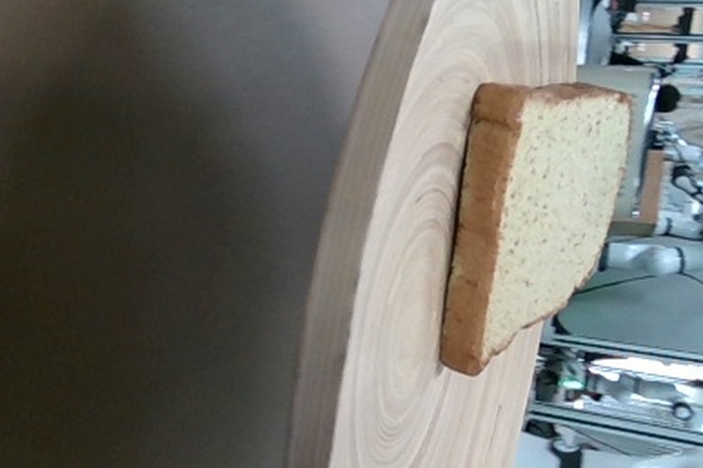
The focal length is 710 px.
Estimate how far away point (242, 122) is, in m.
0.27
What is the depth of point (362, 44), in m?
0.38
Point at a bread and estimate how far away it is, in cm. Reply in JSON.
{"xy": [549, 144], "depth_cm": 25.8}
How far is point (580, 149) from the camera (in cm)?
28.6
